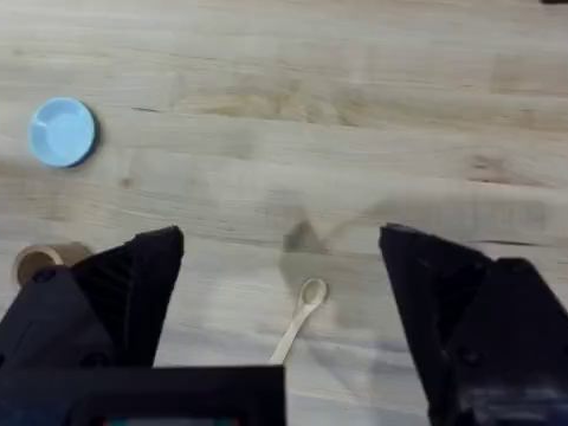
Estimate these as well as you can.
**What depth does the camera see the surface at <439, 113> at? Answer in millimetres. No need to be exact.**
446 millimeters

**depth from camera for the surface at <492, 83>
Answer in millimetres. No need to be exact.**
441 millimeters

**I'm wondering how far the surface at <439, 113> is from the surface at <492, 83>. Answer in millimetres. No need to be exact.**
60 millimeters

**camera to the surface at <251, 270> distance pls
Answer in millimetres. No need to be exact.**
460 millimeters

**How far does the surface at <279, 315> lie from the point of view of this shot? Answer in millimetres. No need to be exact.**
455 millimeters

**How far does the camera sit from the surface at <152, 103>? Answer in millimetres. No need to be exact.**
482 millimeters

